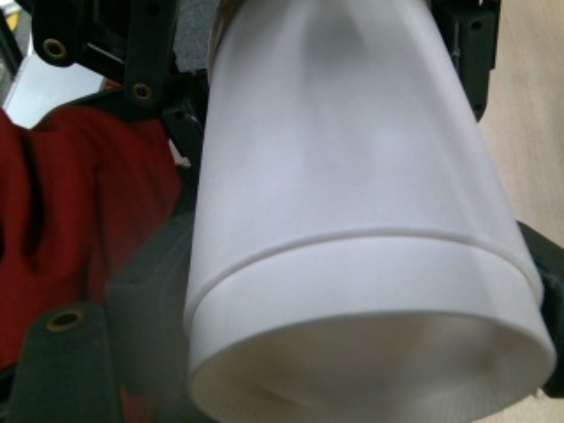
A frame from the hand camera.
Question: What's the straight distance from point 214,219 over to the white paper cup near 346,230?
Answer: About 2.3cm, straight-line.

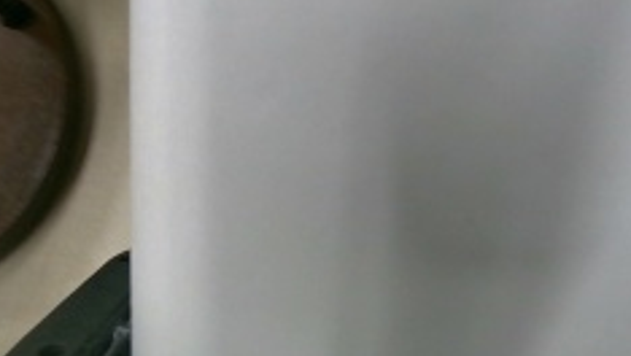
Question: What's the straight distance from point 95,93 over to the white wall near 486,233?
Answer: About 15.0cm, straight-line.

